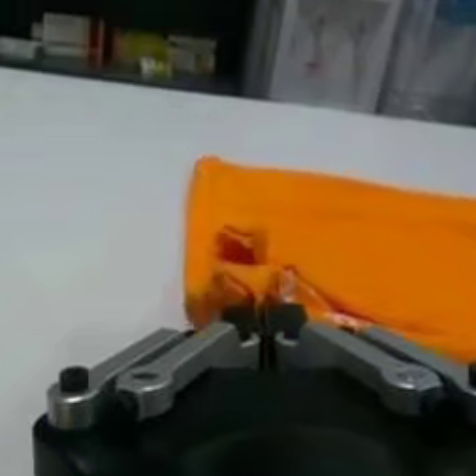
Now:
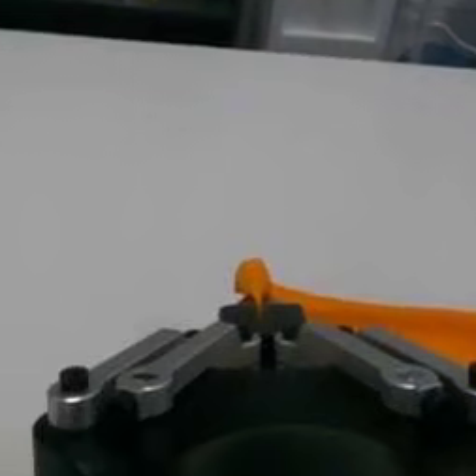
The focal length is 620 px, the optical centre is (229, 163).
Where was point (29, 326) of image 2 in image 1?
[76, 223]
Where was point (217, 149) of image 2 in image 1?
[199, 152]
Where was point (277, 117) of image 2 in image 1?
[243, 137]
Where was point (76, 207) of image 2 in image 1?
[105, 174]
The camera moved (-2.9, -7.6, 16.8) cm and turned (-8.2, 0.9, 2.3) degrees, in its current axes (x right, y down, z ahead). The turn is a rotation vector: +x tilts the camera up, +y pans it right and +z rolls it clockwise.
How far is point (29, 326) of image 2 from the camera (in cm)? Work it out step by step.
Same point in image 1: (76, 223)
Lens distortion: small
Without the rotation = (76, 223) rotated by (8.2, -0.9, -2.3) degrees = (67, 140)
Shift in y = 140 − 326 = -186 px
Pixels from centre = 140 − 163 = -23 px
Depth = (focal length × move down − pixels from centre × move ahead) / shift = (620 × (-7.6) − (-23) × 16.8) / (-186) = (-4712 − (-386.4)) / (-186) = -4325.6 / (-186) = 23.3 cm
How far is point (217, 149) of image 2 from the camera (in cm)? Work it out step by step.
Same point in image 1: (199, 152)
Lens distortion: small
Without the rotation = (199, 152) rotated by (8.2, -0.9, -2.3) degrees = (187, 64)
Shift in y = 64 − 149 = -85 px
Pixels from centre = 64 − 163 = -99 px
Depth = (focal length × move down − pixels from centre × move ahead) / shift = (620 × (-7.6) − (-99) × 16.8) / (-85) = (-4712 − (-1663.2)) / (-85) = -3048.8 / (-85) = 35.9 cm
